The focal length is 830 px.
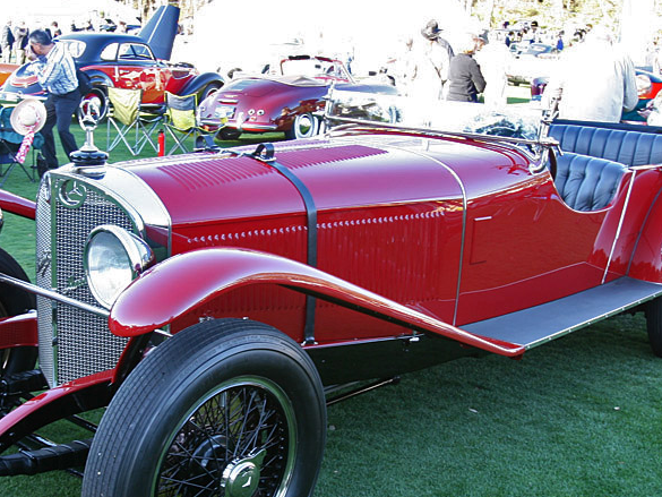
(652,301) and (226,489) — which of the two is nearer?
(226,489)

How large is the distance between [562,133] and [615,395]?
6.99 feet

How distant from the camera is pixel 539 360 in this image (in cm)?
477

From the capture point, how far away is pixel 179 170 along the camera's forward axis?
3129 millimetres

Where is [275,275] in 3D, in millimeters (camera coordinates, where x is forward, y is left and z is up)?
(2501, 170, -83)

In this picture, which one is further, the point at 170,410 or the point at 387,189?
the point at 387,189

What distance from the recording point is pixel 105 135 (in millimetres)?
12820

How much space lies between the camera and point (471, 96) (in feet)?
30.5

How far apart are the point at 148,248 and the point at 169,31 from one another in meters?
16.7

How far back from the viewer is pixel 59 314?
301cm

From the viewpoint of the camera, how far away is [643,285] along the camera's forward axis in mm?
4636

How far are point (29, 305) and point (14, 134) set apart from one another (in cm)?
641

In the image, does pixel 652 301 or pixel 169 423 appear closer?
pixel 169 423

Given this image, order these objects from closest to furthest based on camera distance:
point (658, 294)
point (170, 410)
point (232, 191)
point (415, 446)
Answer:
point (170, 410) → point (232, 191) → point (415, 446) → point (658, 294)

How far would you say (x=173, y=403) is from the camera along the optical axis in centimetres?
222

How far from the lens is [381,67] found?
975 inches

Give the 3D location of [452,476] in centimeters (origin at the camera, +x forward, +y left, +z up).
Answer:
(339, -49, -93)

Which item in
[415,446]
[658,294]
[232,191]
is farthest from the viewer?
[658,294]

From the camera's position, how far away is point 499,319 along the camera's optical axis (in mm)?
3915

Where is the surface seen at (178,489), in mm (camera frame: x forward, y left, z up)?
(2545, 480, -758)

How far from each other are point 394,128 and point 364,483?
1899 millimetres

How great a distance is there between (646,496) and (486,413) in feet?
2.86

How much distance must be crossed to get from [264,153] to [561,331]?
5.12ft
